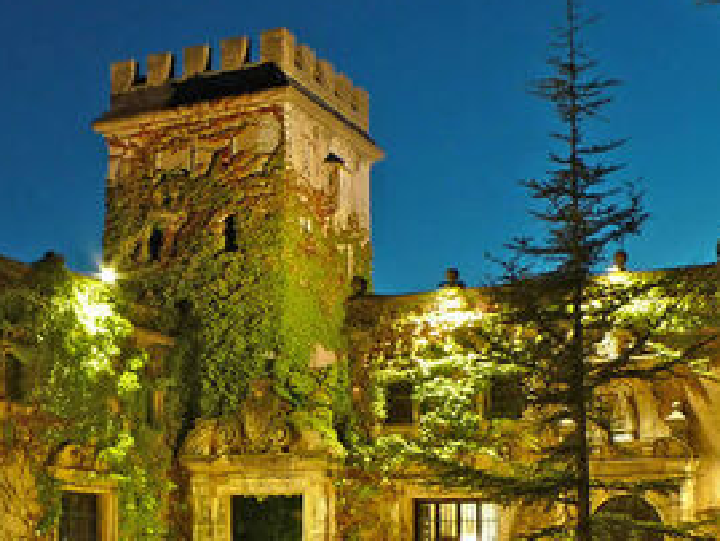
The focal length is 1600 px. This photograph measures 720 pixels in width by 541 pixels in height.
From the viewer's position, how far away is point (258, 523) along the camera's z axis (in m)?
27.1

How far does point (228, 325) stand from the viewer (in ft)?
84.4

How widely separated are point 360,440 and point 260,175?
452 centimetres

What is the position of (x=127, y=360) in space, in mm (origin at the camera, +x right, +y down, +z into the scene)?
(-3547, 1373, 24285)

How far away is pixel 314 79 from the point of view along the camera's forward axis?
27.4 m

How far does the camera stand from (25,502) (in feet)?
71.8

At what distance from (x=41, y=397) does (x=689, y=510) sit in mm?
9335

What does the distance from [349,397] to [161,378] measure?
303cm

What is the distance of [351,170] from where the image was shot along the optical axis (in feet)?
92.7

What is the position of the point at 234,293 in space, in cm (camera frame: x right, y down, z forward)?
(-202, 37, 2581)

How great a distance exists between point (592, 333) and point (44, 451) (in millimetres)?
7758

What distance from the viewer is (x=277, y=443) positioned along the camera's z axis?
24948mm

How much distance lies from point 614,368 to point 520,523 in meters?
6.02

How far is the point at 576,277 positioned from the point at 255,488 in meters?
8.41

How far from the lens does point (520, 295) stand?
1863cm

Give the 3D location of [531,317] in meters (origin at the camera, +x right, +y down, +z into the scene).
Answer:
(1.92, 0.53, 18.60)

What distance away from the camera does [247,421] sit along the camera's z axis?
25.2 metres

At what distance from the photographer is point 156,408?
83.1 feet
